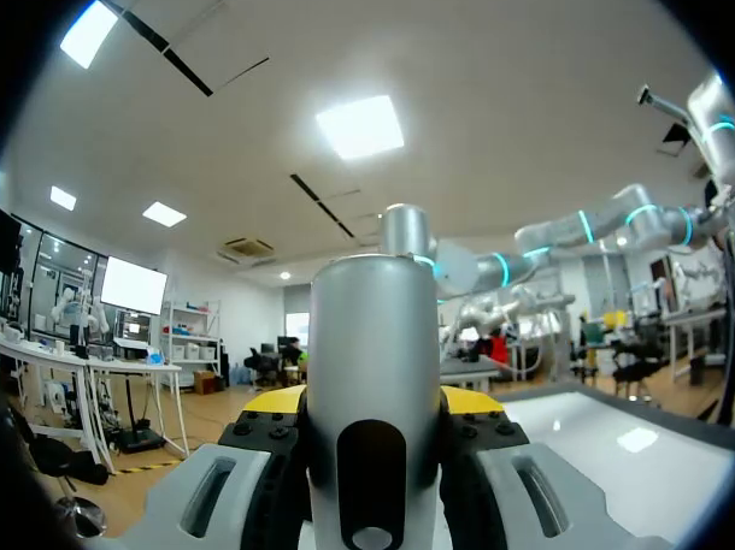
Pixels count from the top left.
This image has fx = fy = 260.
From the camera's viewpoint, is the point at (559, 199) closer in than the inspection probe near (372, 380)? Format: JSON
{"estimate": false}
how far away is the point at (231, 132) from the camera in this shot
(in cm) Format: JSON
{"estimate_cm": 176.6}
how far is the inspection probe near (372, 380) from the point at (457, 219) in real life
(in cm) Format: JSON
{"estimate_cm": 372.5}
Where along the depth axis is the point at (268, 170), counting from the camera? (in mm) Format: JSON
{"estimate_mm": 2343}
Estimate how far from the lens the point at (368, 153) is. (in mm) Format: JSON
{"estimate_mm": 2234}
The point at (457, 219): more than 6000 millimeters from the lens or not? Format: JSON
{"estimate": false}
